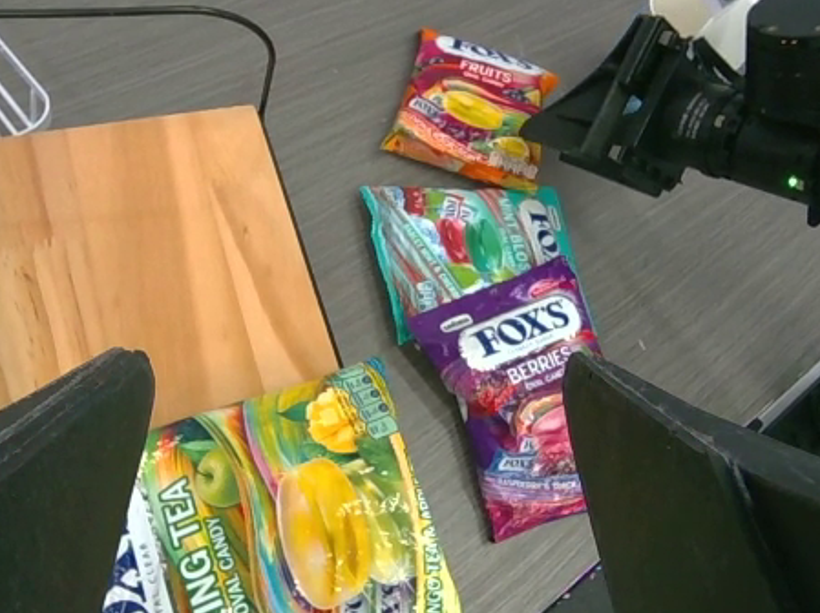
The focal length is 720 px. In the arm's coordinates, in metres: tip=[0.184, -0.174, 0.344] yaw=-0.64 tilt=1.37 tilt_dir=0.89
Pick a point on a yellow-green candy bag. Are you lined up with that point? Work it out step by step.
Yellow-green candy bag: at (282, 568)
Spot straight below the gripper: (287, 492)
Offset right in the picture: about 0.000 m
Offset up in the picture: about -0.026 m
Picture right, in the arm's axes = (cos(yaw), sin(yaw)) = (cos(-0.64), sin(-0.64)) = (0.802, -0.597)
Picture up, in the arm's axes = (-sin(yaw), cos(yaw)) = (0.597, 0.802)
Move = offset right * picture right + offset up * picture up = 0.000 * (0.802, -0.597) + (-0.026) * (0.597, 0.802) = (-0.016, -0.021) m
New position = tip + move = (0.184, -0.174) + (-0.016, -0.021) = (0.168, -0.195) m
Length of the move = sqrt((-0.016)^2 + (-0.021)^2) = 0.026 m
Lined up (within 0.02 m)? 0.026 >= 0.02, so no
